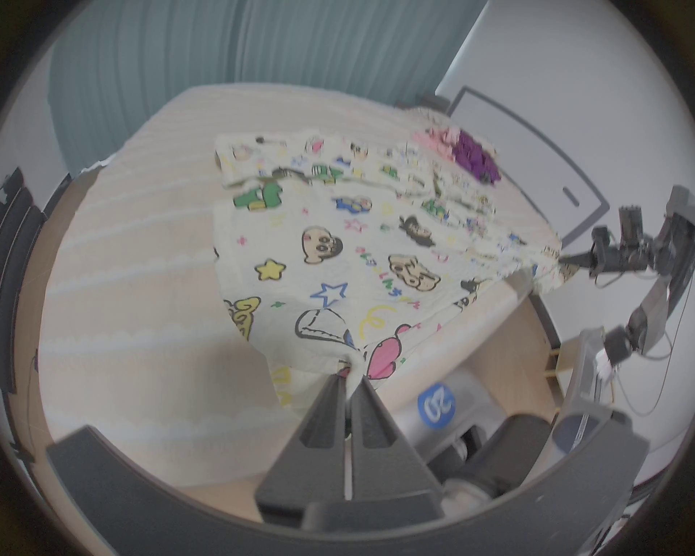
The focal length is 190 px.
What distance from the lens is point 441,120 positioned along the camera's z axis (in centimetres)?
102.5

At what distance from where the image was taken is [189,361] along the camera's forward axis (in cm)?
11.1

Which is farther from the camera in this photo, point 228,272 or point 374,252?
point 374,252

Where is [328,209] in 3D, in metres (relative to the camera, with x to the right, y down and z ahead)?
(-0.021, -0.079, 0.209)

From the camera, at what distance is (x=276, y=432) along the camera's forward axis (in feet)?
0.353

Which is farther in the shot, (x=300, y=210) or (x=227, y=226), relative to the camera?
(x=300, y=210)

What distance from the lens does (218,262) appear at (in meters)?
0.154

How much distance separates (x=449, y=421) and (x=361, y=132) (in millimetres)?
760

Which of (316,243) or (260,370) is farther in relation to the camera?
(316,243)

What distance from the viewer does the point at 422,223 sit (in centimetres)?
24.8

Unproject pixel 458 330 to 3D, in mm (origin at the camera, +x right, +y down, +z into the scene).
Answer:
(130, 61, 197)

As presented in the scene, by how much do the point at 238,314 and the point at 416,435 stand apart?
1.177 ft

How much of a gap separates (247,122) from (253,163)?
0.242 metres

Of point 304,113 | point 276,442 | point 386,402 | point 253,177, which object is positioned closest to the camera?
point 276,442

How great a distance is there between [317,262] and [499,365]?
104.7 centimetres

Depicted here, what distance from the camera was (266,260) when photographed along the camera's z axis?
0.153 metres

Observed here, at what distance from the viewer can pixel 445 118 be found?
43.71 inches

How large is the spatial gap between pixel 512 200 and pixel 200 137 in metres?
1.215

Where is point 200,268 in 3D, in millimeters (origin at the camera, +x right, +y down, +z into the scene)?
(-140, -9, 151)

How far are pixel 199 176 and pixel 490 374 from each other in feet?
3.792

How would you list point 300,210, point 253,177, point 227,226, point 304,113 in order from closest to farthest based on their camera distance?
point 227,226, point 300,210, point 253,177, point 304,113

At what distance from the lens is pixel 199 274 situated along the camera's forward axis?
0.148m

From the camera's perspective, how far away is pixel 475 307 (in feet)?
0.735
